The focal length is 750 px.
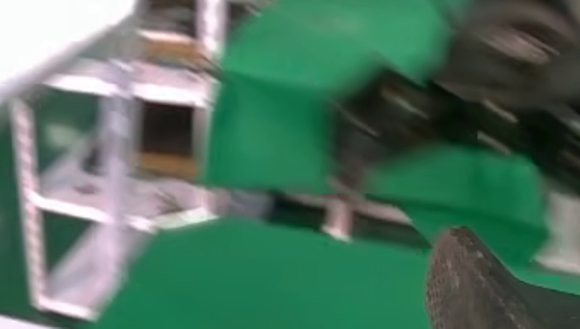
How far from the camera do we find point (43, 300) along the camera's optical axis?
2374 mm

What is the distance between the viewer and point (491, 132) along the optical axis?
36.6 centimetres

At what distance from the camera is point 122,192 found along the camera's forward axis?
817mm

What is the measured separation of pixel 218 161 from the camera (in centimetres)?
189.6

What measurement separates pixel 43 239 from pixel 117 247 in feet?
6.381

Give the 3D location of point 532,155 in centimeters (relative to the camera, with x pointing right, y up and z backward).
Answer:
(10.9, 0.4, -37.3)

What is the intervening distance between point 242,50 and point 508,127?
63.49 inches

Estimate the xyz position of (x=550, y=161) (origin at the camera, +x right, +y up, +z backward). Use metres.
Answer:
(0.116, 0.001, -0.371)

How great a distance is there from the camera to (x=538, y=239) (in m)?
1.865

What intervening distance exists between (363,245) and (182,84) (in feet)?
3.950

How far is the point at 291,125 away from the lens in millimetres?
1822

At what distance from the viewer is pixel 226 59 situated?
1.851m

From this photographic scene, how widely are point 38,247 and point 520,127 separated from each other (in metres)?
2.343

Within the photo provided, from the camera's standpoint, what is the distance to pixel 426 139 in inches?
14.18

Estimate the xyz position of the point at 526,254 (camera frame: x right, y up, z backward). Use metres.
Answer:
(0.540, -0.215, -1.890)

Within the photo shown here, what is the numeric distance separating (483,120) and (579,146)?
42 mm

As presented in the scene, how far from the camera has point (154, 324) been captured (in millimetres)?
735

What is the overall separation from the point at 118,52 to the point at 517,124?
450 mm
